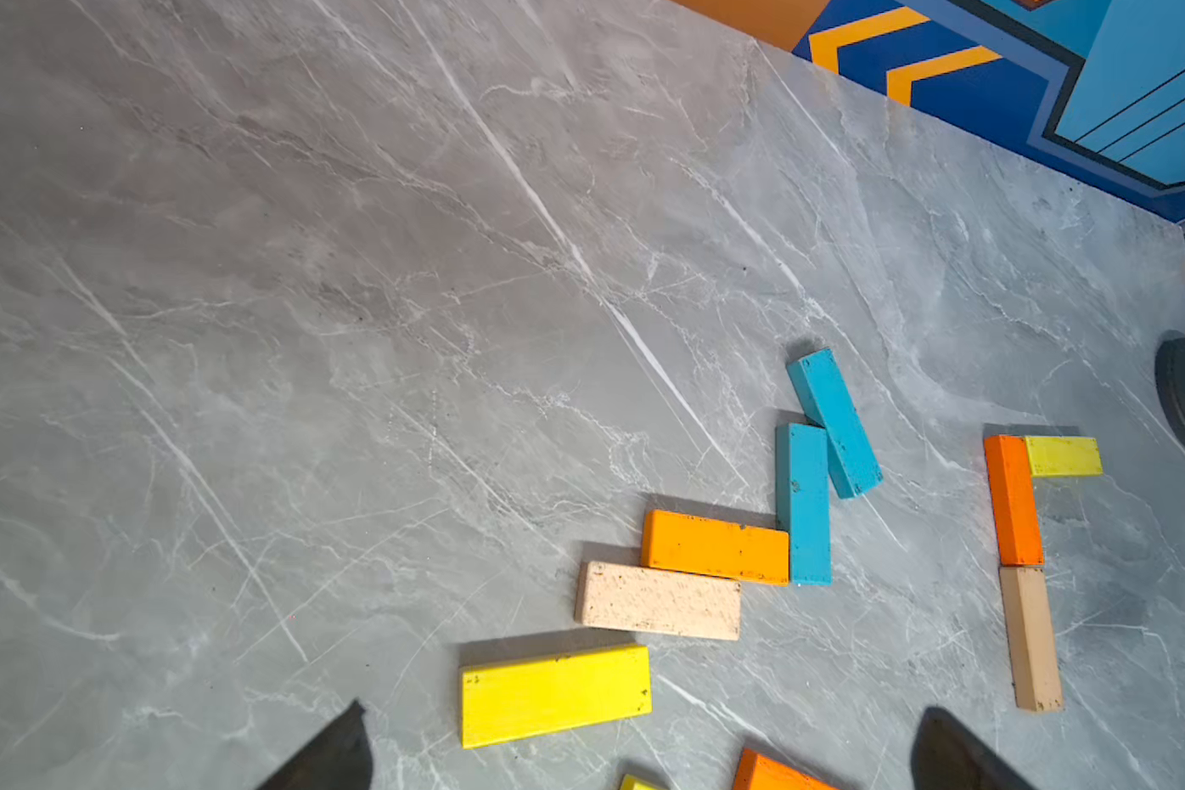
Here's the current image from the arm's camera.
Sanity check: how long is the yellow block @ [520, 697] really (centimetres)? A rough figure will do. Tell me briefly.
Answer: About 9 cm.
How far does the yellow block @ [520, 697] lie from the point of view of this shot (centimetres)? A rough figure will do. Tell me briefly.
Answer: Depth: 25 cm.
